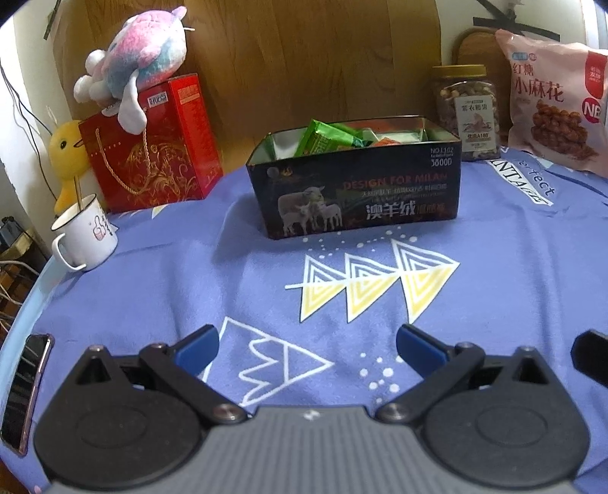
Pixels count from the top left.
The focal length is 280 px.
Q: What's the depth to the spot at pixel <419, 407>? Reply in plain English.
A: 5.9 cm from the camera.
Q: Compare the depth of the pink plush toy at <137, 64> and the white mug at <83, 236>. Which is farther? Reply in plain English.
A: The white mug is farther.
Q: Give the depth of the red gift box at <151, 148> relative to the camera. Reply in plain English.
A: The depth is 35.9 cm.
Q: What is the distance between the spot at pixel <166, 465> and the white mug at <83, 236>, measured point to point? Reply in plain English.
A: I'd say 39.3 cm.
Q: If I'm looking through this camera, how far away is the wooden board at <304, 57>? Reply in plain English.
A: Estimated at 37.7 cm.
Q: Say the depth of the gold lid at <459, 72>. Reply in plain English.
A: Estimated at 30.2 cm.
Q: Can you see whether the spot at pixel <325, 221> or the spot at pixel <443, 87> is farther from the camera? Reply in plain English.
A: The spot at pixel <443, 87> is further.
